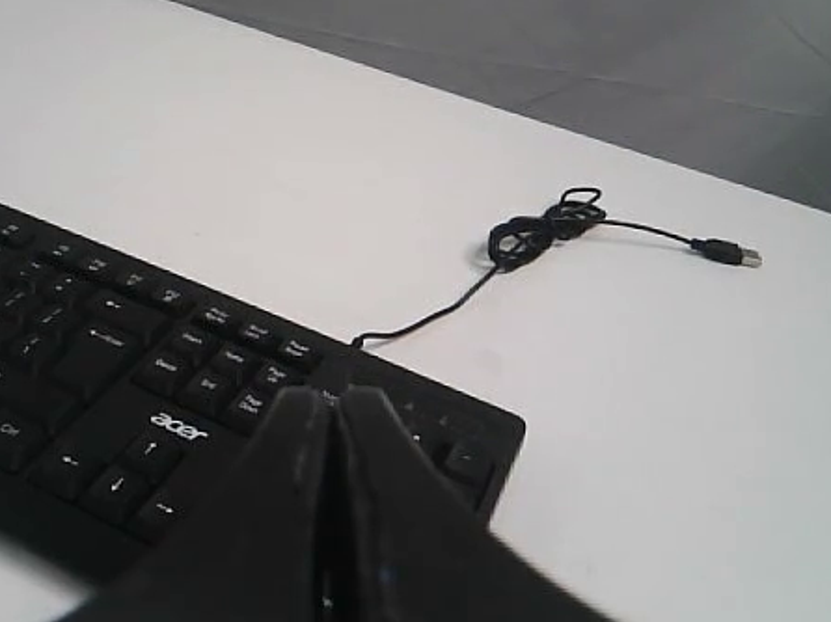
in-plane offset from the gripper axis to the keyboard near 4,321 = Left 0.125 m, down 0.085 m
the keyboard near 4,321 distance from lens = 0.371 m
